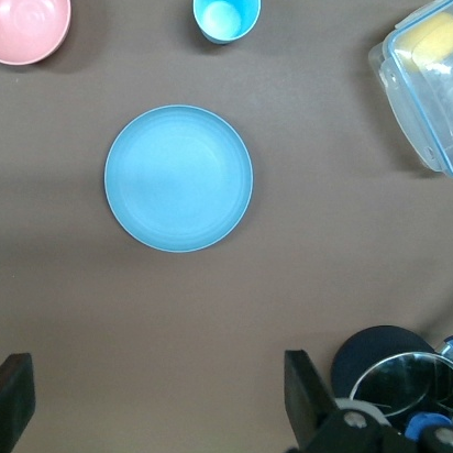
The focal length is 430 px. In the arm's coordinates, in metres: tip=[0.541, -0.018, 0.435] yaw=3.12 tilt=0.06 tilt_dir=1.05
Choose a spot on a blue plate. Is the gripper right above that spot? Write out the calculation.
Blue plate: pixel (179, 178)
Where the gripper would land: (186, 192)
Error right in the image ≈ -0.009 m
Error up in the image ≈ 0.021 m
Image right, in the arm's axes = (cos(yaw), sin(yaw)) = (cos(3.12), sin(3.12)) = (-1.000, 0.022)
Image up, in the arm's axes = (-sin(yaw), cos(yaw)) = (-0.022, -1.000)
Move = error right * image right + error up * image up = -0.009 * (-1.000, 0.022) + 0.021 * (-0.022, -1.000) = (0.009, -0.021) m
Target = tip + move = (0.541, -0.018) + (0.009, -0.021) = (0.550, -0.039) m
Distance to move = sqrt(0.009^2 + (-0.021)^2) = 0.023 m
Lined up (within 0.02 m)? 0.023 >= 0.02, so no
